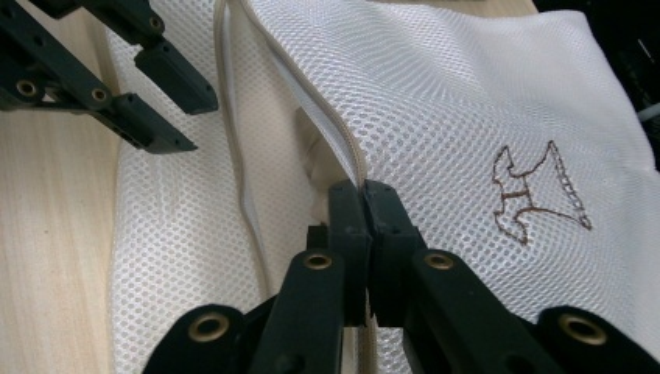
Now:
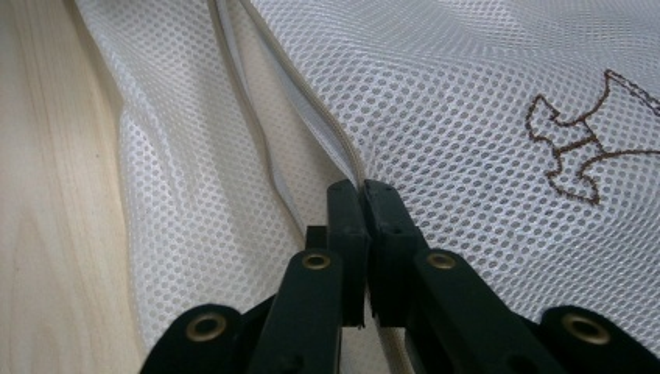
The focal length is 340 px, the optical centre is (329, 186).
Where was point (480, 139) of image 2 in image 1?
hidden
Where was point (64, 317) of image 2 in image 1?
out of view
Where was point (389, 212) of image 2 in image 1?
on the gripper
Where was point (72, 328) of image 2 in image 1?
out of view
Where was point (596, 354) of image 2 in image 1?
on the gripper
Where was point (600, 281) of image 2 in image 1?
hidden
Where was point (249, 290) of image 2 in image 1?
hidden
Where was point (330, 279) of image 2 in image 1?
on the gripper
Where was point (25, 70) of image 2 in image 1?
out of view
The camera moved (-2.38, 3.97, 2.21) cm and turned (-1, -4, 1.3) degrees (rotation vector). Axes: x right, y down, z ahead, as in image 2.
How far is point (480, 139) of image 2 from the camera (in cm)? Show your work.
Match in image 1: hidden, so can't triangulate
Depth ≈ 14.8 cm
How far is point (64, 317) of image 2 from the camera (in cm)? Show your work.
Match in image 1: out of view, so can't triangulate
Depth ≈ 14.0 cm
